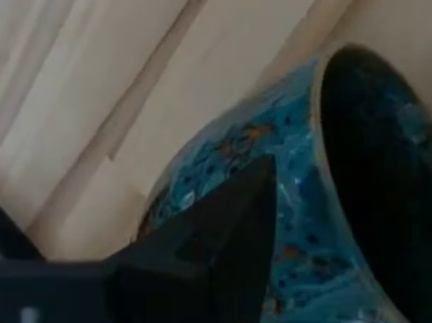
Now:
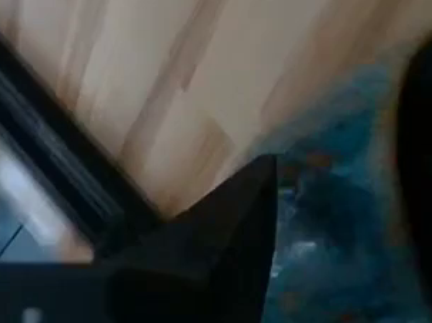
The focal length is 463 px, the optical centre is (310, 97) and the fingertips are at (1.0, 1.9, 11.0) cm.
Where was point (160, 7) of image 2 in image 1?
[95, 82]
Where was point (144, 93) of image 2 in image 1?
[68, 162]
